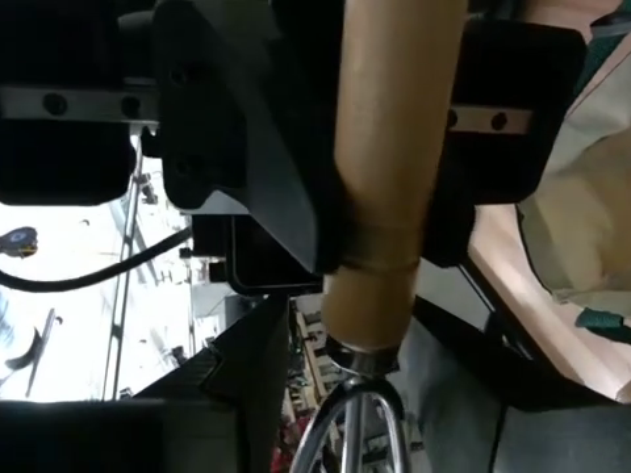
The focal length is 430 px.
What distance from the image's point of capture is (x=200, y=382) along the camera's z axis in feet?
0.20

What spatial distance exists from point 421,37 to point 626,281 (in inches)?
10.19

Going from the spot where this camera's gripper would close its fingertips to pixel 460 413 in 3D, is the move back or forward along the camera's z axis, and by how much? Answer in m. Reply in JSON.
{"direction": "back", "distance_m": 0.034}

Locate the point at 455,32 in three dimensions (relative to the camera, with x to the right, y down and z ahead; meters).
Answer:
(0.021, -0.030, 0.063)

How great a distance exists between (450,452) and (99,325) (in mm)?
3909

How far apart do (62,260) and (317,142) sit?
375.6cm

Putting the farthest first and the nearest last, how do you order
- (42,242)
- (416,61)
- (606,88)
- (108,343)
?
1. (108,343)
2. (42,242)
3. (606,88)
4. (416,61)

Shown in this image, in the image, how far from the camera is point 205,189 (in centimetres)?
12.8

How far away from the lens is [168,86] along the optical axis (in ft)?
0.37

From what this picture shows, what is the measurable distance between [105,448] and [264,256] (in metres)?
0.14

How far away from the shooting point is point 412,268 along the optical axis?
3.09 inches

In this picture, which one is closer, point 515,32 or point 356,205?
point 356,205

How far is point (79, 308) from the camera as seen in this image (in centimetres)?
327.7

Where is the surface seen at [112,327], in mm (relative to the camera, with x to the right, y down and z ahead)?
(-1736, 780, 3598)

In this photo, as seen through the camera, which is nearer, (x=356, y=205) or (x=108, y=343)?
(x=356, y=205)

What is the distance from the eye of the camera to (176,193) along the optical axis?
0.13 meters

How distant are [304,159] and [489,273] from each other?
63.4 centimetres

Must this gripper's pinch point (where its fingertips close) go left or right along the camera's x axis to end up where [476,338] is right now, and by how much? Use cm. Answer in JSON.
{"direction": "right", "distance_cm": 1.9}

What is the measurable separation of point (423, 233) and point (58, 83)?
0.372 ft

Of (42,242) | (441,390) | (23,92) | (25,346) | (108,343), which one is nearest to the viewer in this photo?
(441,390)

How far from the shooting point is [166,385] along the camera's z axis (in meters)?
0.06

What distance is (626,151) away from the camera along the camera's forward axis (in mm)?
261

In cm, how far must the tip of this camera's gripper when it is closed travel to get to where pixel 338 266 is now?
3.6

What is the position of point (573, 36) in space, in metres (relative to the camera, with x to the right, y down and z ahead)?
(0.083, -0.065, 0.137)

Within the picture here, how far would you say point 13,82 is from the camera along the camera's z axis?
117 millimetres

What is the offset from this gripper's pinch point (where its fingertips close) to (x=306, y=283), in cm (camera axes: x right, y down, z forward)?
(-1.3, 0.0, 7.6)

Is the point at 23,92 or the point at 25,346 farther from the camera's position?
the point at 25,346
